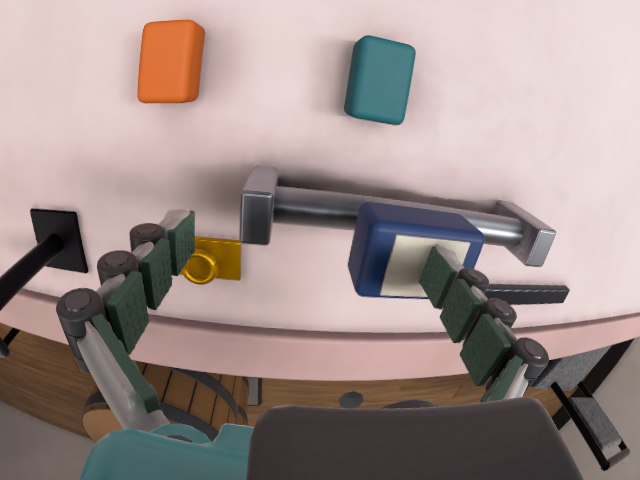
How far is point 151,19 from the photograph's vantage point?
0.18 m

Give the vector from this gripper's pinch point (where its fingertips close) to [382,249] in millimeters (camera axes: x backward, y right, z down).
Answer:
(-4, 34, 1)

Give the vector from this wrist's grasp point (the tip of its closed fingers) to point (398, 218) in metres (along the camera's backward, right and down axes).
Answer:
(-0.006, 0.043, -0.015)

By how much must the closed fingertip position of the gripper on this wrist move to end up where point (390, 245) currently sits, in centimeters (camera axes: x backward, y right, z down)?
(-0.3, 3.8, -0.1)

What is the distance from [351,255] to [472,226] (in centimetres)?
7.3

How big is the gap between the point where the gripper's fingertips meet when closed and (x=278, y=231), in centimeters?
12.3

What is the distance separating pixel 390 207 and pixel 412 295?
0.165 feet

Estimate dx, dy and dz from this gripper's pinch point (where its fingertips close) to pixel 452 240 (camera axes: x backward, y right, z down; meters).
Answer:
(-0.004, 0.072, -0.004)

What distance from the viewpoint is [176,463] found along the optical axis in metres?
0.03

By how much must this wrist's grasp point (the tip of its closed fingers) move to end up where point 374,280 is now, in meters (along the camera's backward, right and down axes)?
(-0.012, 0.031, 0.017)

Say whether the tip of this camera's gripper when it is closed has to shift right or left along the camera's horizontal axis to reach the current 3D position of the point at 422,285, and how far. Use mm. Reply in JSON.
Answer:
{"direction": "right", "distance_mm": 56}

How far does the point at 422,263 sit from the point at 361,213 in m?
0.04

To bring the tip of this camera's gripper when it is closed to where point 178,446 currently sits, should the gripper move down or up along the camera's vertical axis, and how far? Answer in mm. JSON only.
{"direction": "down", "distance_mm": 25}

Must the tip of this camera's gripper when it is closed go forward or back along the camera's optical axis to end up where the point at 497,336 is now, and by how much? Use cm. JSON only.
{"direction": "back", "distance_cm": 5.7}

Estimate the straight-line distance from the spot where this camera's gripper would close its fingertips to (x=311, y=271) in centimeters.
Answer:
14.1

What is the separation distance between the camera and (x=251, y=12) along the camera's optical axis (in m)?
0.19

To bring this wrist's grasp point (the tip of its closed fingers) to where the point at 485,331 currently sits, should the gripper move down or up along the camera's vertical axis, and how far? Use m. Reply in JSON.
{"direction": "down", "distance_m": 0.029}

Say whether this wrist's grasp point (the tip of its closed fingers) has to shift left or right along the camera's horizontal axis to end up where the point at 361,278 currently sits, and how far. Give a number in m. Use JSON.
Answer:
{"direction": "right", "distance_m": 0.025}

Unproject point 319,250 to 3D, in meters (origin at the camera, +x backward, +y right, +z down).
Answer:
(-0.279, 0.000, 0.009)

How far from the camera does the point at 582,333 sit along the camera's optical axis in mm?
374
